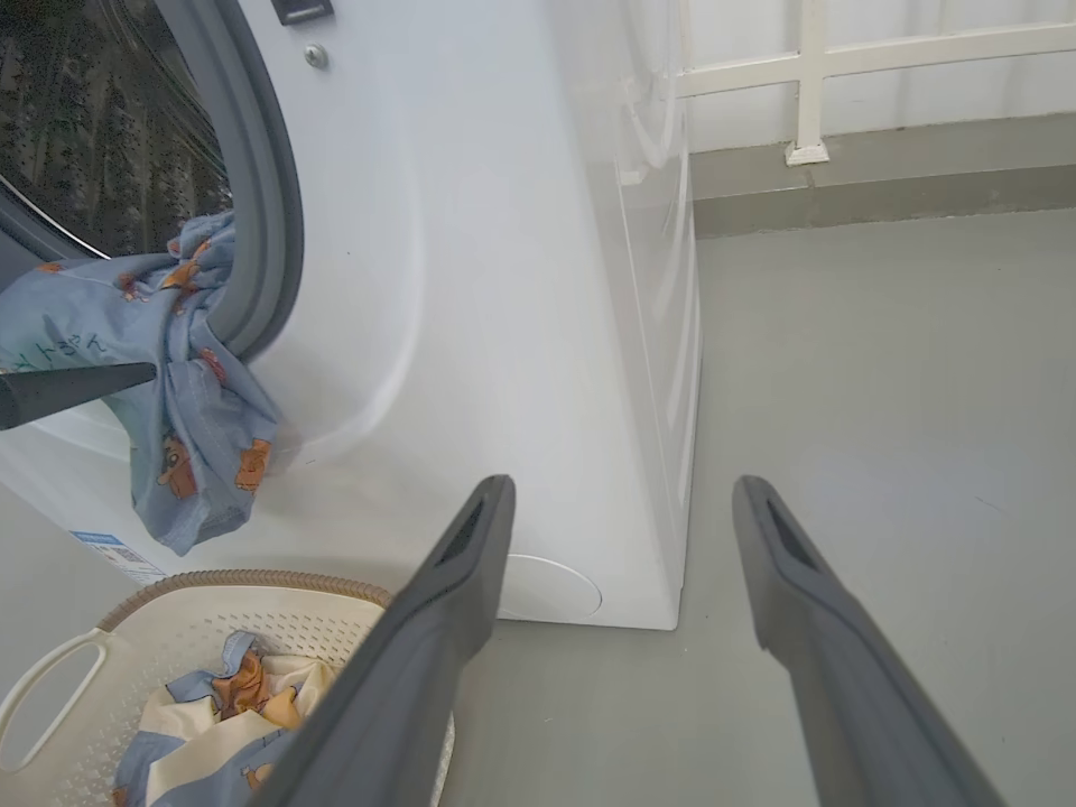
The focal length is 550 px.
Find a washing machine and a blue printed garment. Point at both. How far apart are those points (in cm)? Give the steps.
Washing machine: pixel (434, 141), depth ≈ 19.3 cm
Blue printed garment: pixel (91, 312), depth ≈ 29.4 cm
Gap in the image plane ≈ 23.0 cm
Depth gap = 29.4 - 19.3 = 10.1 cm
Straight-line distance = sqrt(gap in the image plane^2 + depth gap^2) = sqrt(23.0^2 + 10.1^2) = 25.1 cm
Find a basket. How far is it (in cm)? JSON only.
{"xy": [309, 614], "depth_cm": 41.3}
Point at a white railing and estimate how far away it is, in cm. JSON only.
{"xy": [817, 63], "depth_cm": 80.9}
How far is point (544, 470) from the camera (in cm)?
30.9
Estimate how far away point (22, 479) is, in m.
0.42
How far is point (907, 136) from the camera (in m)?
0.91
